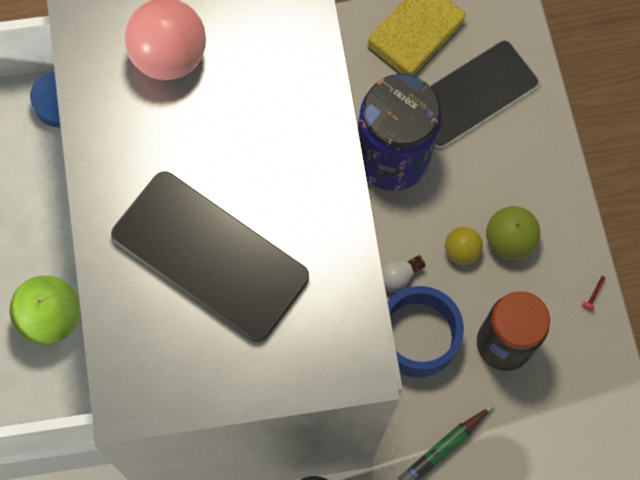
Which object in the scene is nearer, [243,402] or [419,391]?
[243,402]

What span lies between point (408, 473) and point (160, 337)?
1.543ft

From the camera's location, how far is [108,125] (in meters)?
1.12

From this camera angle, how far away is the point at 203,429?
1053 mm

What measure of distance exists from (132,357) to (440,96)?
0.65 metres

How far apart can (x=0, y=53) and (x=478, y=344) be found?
60.4cm

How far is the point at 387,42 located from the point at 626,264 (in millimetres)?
919

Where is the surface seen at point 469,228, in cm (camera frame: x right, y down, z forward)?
(16.7, -1.3, 151.1)

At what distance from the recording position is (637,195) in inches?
93.31

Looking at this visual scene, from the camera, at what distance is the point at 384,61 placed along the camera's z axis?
5.248ft

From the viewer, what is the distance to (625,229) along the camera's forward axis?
7.715 feet

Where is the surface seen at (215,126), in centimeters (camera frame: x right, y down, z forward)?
(-8.7, -9.4, 112.3)

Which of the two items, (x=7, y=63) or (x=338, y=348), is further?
(x=7, y=63)

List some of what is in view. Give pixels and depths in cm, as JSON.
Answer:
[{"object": "marker", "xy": [443, 447], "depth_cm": 145.6}, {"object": "phone", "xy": [481, 90], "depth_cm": 158.8}]

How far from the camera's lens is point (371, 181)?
1544 millimetres

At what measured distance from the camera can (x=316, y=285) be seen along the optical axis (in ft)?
3.56

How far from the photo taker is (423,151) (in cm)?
145.0
